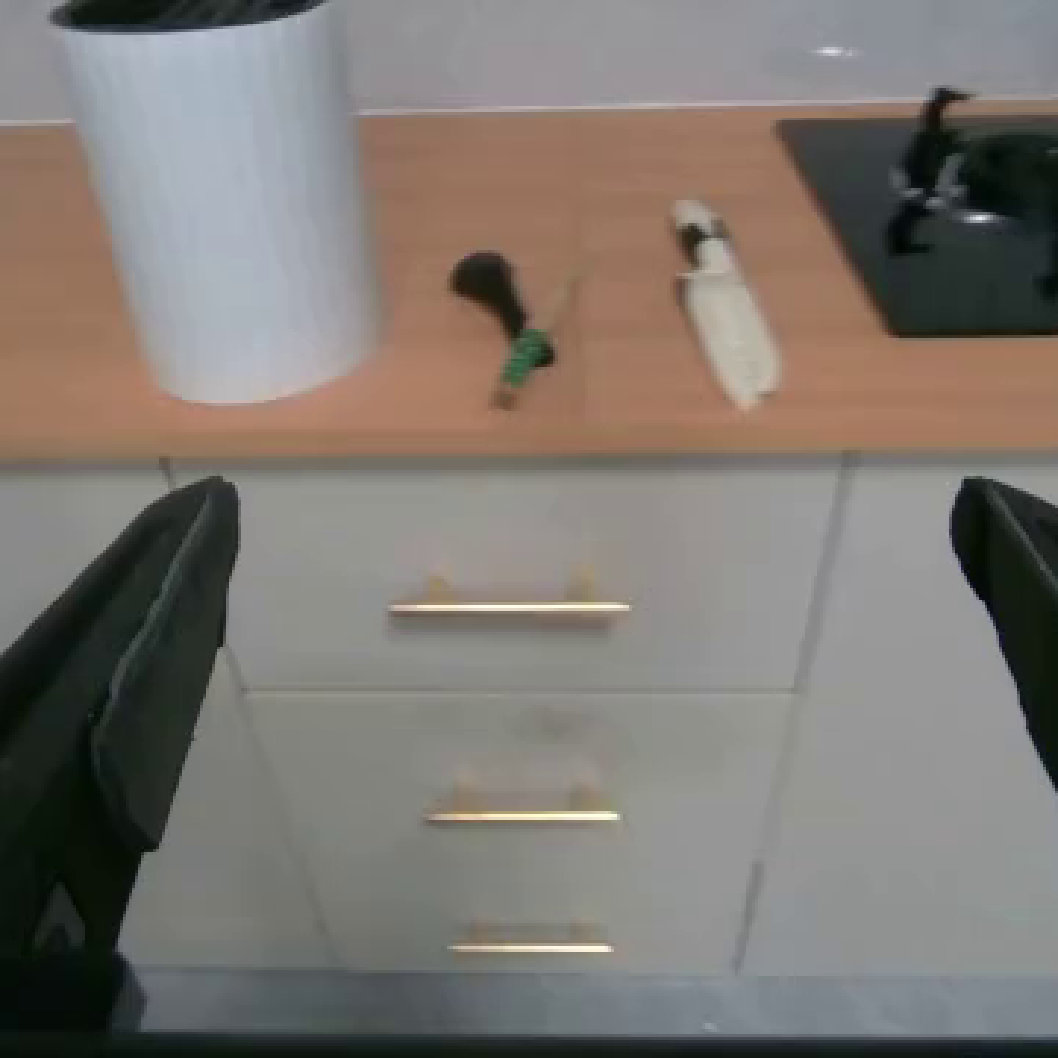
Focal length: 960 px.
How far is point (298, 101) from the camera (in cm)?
44.6
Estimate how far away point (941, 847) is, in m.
0.76
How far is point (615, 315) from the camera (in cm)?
58.0
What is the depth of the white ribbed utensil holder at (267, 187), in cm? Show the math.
Actual size ~ 12.9 cm
Endpoints: (100, 210), (362, 174)
Size in pixels = sqrt((362 - 100)**2 + (210 - 174)**2) = 264 px
Depth = focal length * actual size / size in pixels = 960 * 12.9 / 264 = 46.9 cm
